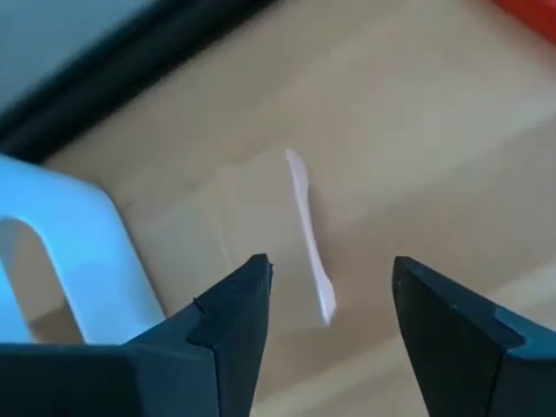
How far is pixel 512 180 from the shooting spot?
139 mm

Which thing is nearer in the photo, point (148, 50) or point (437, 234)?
point (437, 234)

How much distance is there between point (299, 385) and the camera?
156 mm

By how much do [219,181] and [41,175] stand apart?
0.219ft

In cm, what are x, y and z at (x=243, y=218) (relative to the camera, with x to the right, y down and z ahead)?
(-1.2, 0.4, 13.8)

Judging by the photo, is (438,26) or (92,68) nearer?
(438,26)

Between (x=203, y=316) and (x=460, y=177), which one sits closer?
(x=203, y=316)

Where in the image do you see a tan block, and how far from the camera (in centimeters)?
(271, 233), 13.5 centimeters

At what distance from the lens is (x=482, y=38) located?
145 millimetres

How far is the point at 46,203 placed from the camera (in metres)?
0.134

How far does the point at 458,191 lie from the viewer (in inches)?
5.67

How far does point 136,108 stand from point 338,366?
0.148 metres

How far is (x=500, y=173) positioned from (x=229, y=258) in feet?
0.380

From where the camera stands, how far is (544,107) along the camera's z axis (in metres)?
0.138

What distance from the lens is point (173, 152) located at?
175mm

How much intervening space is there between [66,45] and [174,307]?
0.140m

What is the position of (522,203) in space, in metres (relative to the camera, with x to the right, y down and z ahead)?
(0.094, -0.002, 0.138)

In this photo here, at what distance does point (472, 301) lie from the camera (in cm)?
7.5
